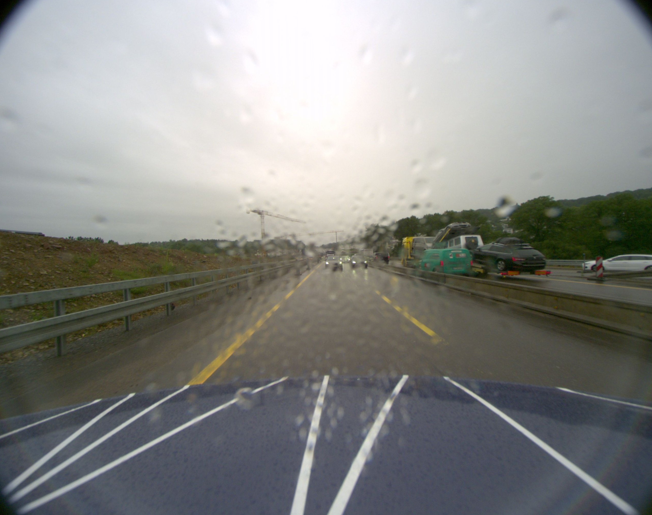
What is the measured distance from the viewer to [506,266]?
41.1 feet

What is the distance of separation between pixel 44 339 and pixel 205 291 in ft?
15.1

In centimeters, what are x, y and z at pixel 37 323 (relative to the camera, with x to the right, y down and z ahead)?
(-891, 206, 726)

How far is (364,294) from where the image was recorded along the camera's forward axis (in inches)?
388

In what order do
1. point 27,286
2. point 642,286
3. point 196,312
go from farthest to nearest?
point 642,286
point 27,286
point 196,312

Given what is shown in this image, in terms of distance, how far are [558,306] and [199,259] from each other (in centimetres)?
2393

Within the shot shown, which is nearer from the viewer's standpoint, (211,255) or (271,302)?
(271,302)

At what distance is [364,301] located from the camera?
330 inches

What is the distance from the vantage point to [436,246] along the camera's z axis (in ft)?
67.8

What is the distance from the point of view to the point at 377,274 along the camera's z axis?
18.8m

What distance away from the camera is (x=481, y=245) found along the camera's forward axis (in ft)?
51.8

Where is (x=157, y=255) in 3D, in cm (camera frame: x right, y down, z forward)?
(-1241, -14, 1736)

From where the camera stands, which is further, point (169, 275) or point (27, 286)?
point (169, 275)

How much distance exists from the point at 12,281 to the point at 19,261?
1626 mm

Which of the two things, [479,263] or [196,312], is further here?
[479,263]

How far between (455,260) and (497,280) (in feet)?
10.9

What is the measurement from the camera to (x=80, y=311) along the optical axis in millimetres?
8559

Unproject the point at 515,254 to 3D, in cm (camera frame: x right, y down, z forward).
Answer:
(1001, -15, 1222)

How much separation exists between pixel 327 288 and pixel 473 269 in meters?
7.78

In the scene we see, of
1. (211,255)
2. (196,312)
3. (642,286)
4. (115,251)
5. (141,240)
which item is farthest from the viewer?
(211,255)

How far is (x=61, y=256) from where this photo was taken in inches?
435

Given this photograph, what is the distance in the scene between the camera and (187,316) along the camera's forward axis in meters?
7.10

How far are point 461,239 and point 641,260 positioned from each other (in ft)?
47.0
